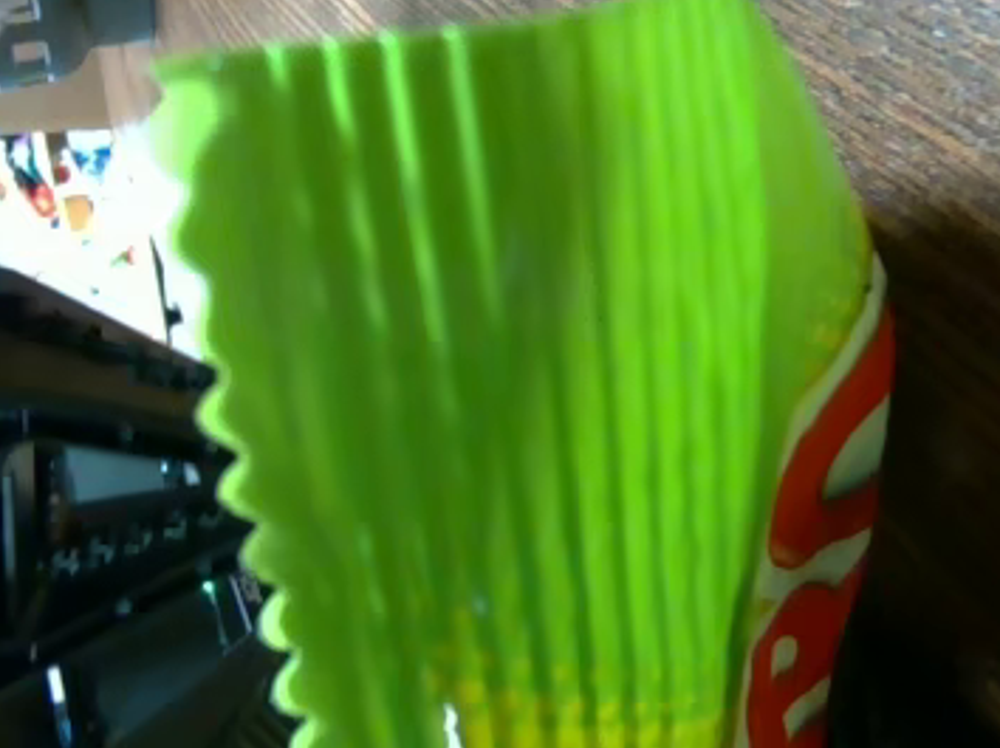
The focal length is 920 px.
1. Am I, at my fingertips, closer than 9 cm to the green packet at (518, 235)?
Yes.
